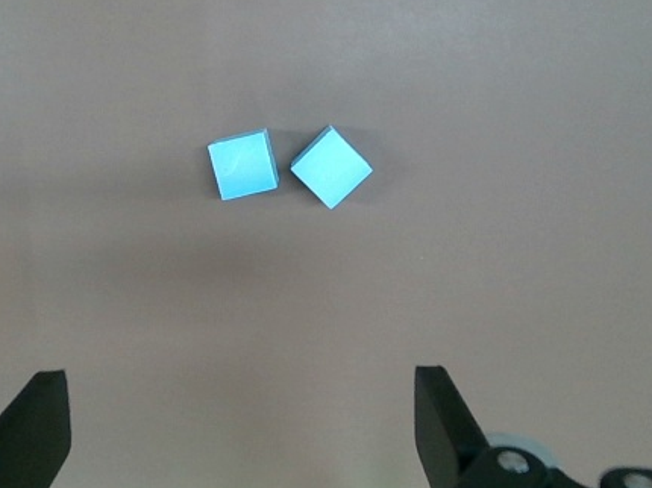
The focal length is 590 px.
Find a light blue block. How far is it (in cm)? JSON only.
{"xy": [329, 165], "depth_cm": 60.8}
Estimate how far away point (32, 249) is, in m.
0.697
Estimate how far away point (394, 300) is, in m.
0.680
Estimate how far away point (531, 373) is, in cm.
68.4
